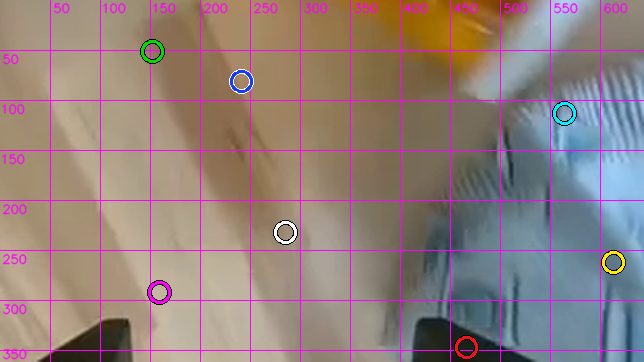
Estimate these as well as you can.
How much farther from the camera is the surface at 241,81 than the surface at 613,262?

2.7 centimeters

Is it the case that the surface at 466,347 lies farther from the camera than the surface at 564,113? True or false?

False

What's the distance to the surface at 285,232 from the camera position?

17.8 centimeters

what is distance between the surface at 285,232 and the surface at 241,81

3.7 centimeters

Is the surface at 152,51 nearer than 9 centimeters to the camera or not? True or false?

False

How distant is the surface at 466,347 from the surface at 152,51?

10.7 centimeters

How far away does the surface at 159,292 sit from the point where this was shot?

18.3 centimeters

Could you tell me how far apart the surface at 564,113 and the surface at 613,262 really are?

3.0 centimeters

